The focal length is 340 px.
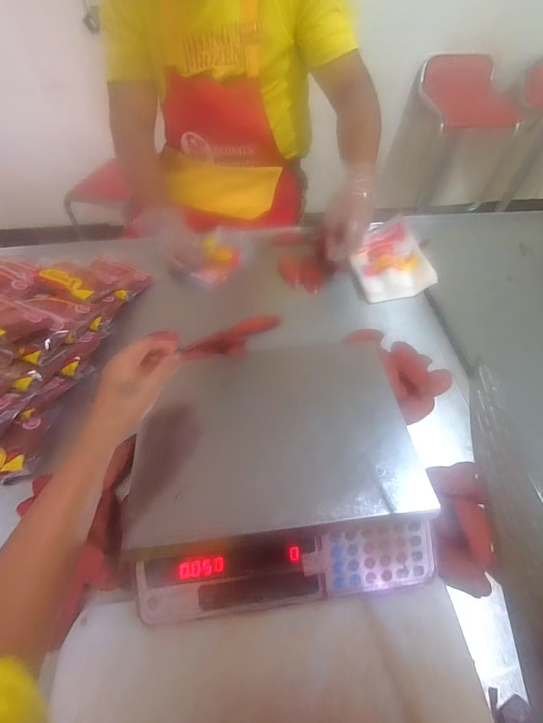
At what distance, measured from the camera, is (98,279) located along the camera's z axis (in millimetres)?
681

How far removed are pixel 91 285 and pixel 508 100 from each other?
2.114 meters

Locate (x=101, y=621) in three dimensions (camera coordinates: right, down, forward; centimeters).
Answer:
(-20.0, 30.5, 39.4)

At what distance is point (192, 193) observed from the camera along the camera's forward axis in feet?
2.924

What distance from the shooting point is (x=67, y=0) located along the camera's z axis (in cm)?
131.4

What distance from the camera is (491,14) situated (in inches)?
57.43

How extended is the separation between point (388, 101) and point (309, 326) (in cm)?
170.9

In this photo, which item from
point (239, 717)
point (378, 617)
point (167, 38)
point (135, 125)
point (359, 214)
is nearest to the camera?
point (239, 717)

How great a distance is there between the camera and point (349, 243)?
67.5 centimetres

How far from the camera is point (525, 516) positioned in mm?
265

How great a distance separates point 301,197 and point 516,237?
0.560m

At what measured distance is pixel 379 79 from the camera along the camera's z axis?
5.562 feet

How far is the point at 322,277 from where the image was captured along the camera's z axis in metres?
0.764

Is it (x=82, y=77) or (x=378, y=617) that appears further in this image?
(x=82, y=77)

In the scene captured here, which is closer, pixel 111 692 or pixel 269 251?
pixel 111 692

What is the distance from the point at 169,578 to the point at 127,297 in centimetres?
54.8

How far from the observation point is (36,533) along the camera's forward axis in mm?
275

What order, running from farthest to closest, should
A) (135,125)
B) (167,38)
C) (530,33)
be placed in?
(530,33) → (135,125) → (167,38)

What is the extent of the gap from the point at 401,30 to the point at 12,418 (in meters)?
2.177

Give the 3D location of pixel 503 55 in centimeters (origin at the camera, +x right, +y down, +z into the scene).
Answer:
(105.4, -139.1, 152.7)

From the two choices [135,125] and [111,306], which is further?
[135,125]

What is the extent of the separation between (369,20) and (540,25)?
71.5 cm

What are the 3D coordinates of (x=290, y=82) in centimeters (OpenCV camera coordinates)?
(4.6, -66.0, 79.3)
